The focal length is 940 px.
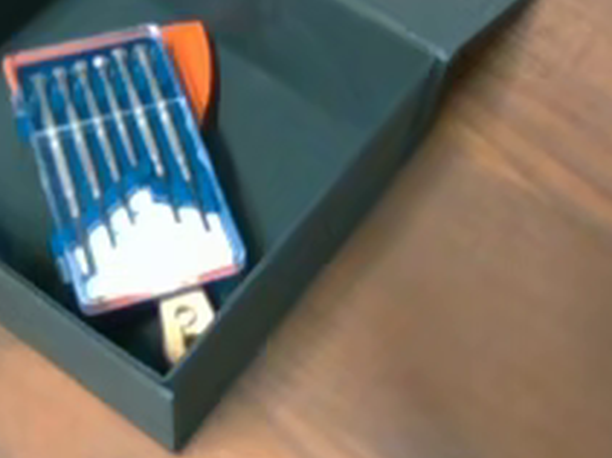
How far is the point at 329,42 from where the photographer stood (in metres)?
0.416

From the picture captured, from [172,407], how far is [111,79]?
0.560 ft

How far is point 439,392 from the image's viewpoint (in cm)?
40.5

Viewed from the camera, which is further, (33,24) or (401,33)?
(33,24)

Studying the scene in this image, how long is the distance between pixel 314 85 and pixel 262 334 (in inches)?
4.98

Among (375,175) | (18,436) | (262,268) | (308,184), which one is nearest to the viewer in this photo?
(262,268)

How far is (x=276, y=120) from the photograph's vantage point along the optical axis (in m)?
0.456

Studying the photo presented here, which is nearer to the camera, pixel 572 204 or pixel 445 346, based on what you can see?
pixel 445 346

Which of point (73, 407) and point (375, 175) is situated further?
point (375, 175)

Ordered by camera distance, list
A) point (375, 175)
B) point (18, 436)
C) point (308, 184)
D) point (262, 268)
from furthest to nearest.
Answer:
point (308, 184) > point (375, 175) > point (18, 436) > point (262, 268)

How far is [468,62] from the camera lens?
0.494 m

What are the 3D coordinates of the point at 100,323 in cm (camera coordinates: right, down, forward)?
(-8.8, 4.0, 39.8)

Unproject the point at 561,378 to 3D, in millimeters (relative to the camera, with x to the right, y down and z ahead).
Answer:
(110, 65, 415)

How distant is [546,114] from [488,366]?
14.4 cm

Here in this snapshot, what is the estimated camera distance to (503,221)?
1.473 feet

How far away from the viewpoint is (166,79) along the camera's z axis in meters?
0.427

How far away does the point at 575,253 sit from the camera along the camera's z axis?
1.463 ft

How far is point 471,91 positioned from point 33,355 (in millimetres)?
252

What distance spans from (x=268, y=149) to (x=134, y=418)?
0.483 feet

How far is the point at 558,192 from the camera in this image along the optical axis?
0.461 meters

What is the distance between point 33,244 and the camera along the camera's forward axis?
0.412m

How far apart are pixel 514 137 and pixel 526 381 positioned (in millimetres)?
127

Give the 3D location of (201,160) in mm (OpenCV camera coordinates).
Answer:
(-45, -29, 404)
